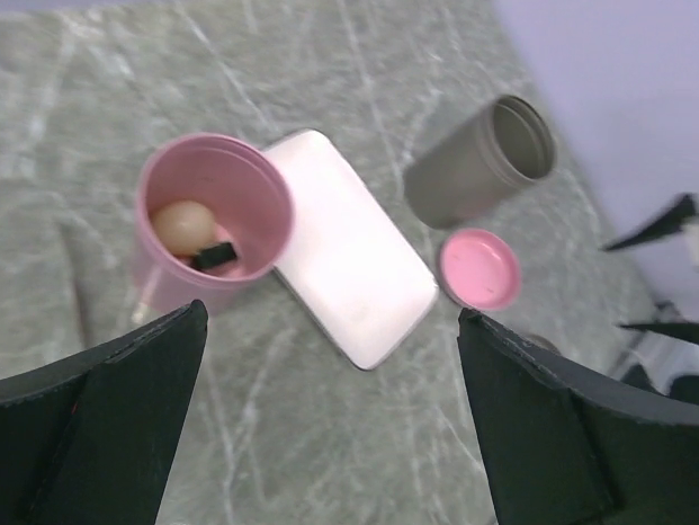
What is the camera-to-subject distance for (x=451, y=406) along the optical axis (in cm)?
52.6

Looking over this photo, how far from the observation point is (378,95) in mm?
610

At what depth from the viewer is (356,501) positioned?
0.44m

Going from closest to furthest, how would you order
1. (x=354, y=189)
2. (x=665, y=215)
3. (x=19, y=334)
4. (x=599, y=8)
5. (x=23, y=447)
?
(x=23, y=447)
(x=19, y=334)
(x=665, y=215)
(x=354, y=189)
(x=599, y=8)

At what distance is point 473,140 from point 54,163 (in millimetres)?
408

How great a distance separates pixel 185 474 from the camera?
1.236 feet

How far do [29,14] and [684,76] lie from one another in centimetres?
86.8

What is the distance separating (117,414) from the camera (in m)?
0.09

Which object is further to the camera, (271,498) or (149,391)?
(271,498)

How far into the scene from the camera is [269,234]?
356 mm

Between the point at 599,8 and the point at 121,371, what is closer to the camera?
the point at 121,371

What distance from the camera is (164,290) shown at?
1.098 feet

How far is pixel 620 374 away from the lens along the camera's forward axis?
0.69 metres

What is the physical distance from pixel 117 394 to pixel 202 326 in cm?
5.5

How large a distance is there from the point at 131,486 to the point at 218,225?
34.8 centimetres

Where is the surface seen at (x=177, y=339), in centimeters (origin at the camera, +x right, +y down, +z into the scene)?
(-4.9, 2.2, 12.6)

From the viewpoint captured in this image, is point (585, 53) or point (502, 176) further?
point (585, 53)

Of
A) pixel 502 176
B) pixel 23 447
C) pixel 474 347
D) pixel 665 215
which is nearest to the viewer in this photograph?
pixel 23 447

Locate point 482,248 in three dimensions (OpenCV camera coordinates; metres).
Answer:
(0.182, -0.019, 0.603)

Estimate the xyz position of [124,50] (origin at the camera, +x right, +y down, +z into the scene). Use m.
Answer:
(-0.235, -0.222, 0.456)

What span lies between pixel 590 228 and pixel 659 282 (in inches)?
7.50

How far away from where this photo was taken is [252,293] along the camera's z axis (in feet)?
1.47

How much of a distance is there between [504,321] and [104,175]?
1.676 feet
